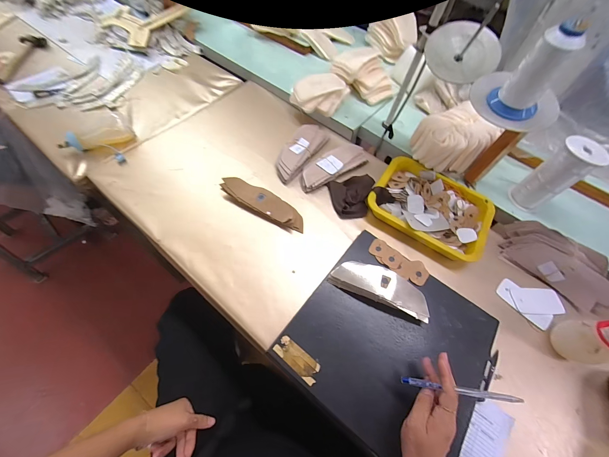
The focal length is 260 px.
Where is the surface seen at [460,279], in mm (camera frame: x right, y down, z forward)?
(326, 107, 543)

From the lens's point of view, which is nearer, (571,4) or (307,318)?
(307,318)

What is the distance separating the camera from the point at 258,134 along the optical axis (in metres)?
0.70

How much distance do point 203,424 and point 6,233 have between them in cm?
142.6

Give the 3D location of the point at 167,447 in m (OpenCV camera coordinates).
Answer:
(-0.222, 0.355, 0.422)

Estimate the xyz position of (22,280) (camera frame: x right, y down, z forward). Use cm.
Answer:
(-130.0, 23.8, 119.9)

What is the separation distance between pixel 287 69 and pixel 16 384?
1.58m

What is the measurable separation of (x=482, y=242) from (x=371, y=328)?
30.9 cm

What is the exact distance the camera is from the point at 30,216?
1.26m

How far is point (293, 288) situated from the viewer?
0.50 metres

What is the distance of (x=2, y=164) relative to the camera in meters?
0.77

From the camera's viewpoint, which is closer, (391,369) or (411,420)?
(411,420)

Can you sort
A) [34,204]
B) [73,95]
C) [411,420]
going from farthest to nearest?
[34,204] > [73,95] > [411,420]

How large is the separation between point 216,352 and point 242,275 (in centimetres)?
19.9

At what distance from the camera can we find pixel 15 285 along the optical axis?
3.913ft

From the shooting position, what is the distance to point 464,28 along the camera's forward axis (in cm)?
45.8

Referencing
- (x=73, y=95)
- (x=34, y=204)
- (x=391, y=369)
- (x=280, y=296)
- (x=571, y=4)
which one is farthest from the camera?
(x=34, y=204)

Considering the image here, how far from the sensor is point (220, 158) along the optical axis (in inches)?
24.88

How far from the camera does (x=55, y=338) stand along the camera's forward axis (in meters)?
1.16

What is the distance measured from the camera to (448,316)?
0.47m

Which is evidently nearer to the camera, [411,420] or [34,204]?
[411,420]

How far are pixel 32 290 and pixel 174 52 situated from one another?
1244 mm

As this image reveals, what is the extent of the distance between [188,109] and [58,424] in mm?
1203
